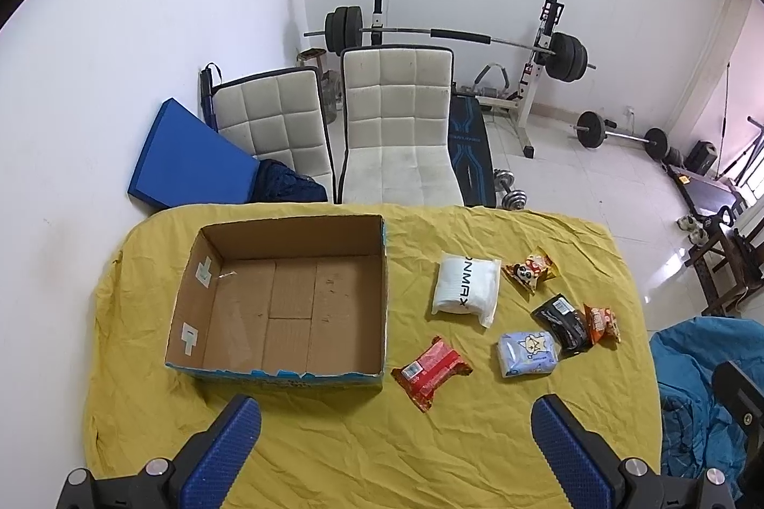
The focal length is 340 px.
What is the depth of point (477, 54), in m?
1.677
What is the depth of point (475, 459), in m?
0.454
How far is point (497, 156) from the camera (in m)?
1.844
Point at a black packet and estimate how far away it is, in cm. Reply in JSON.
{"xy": [567, 323], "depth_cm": 53.7}
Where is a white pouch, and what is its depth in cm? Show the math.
Pixel: (468, 284)
Opposite edges: (436, 284), (498, 294)
Apparent span = √((498 - 436)² + (294 - 284)²) = 63 px
Physical span ≈ 10.7 cm
Distance from the camera = focal length × physical span / apparent span = 340 × 10.7 / 63 = 57.7 cm
